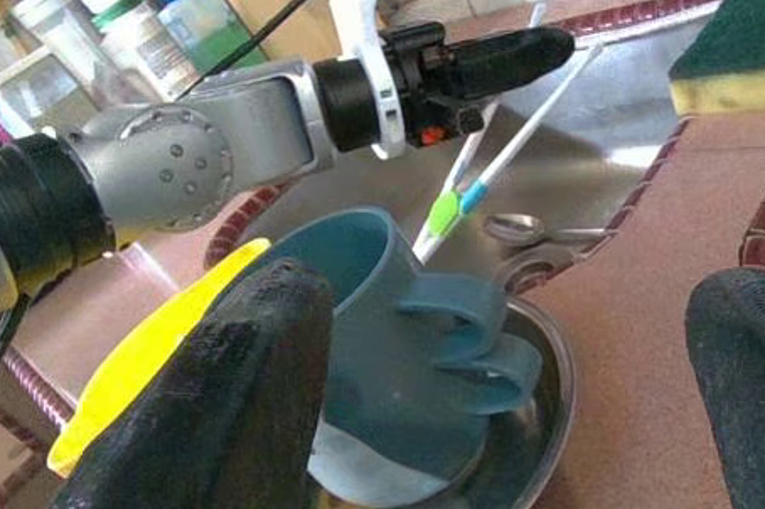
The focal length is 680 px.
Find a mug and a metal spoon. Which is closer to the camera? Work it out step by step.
Mug: at (423, 366), depth ≈ 22.1 cm
Metal spoon: at (518, 231), depth ≈ 66.2 cm
Comparison: 22.1 < 66.2
Closer: mug
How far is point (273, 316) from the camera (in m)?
0.08
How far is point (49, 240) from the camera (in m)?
0.26
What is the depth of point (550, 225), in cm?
65.9
